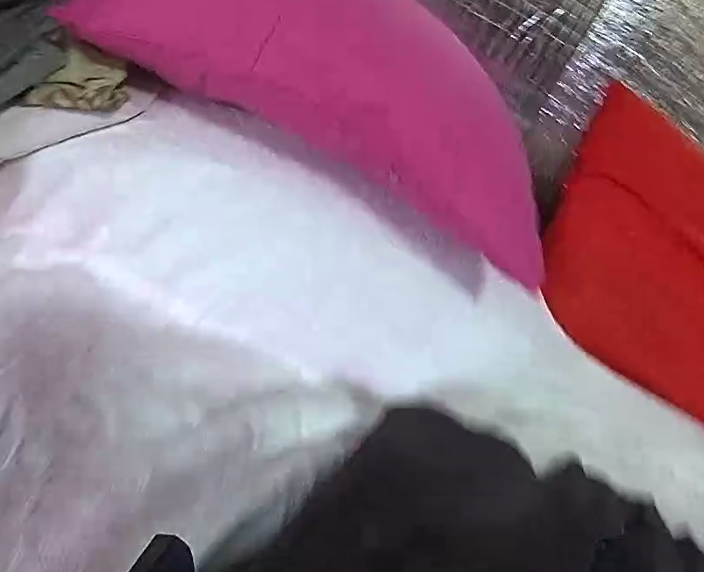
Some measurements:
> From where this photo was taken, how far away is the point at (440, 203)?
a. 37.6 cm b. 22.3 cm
a.
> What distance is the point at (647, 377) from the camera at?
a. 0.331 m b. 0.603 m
b.
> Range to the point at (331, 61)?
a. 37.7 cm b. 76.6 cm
a.
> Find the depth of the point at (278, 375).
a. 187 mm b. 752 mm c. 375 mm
c.
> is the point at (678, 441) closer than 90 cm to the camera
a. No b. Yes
b.
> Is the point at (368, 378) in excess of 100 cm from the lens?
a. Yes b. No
b.
